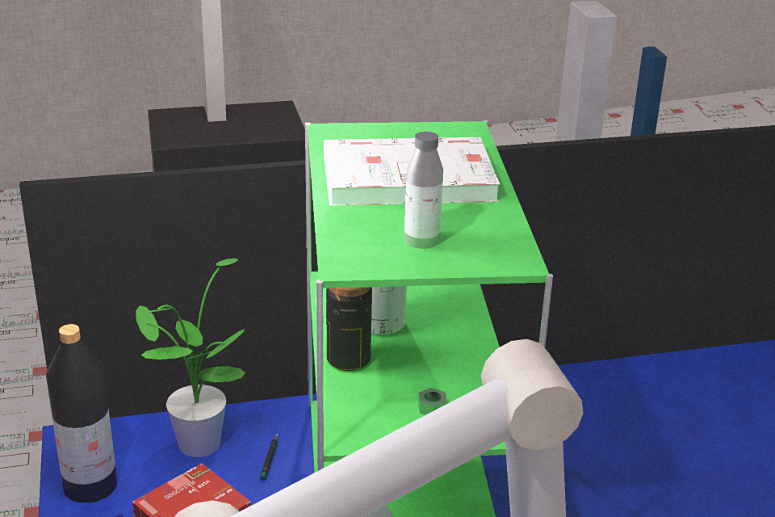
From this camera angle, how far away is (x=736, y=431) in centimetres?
207.6

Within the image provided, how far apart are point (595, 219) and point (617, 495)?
73.1 cm

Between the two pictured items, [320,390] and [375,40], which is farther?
[375,40]

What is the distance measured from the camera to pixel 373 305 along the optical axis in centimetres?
177.2

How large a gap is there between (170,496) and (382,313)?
1.427ft

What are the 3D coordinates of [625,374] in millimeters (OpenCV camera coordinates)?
(464, 226, 2223)

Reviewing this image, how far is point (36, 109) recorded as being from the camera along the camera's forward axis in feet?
14.658

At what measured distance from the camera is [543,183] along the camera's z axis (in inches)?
94.06

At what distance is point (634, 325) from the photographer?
2636 mm

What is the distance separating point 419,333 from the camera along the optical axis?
1813 mm

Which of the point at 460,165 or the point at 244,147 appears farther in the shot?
the point at 244,147

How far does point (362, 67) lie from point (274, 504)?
12.494 feet

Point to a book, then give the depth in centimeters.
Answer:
(386, 170), 162.2 centimeters

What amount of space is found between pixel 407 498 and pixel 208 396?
0.389 meters

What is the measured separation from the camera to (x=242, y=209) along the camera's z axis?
7.411 ft

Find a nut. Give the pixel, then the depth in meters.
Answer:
[431,400], 1.653 meters

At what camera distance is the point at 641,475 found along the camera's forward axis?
1964 mm

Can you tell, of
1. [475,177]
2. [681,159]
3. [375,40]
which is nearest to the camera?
[475,177]

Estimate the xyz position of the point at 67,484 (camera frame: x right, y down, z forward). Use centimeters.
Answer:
(-52.3, 36.8, 186.2)
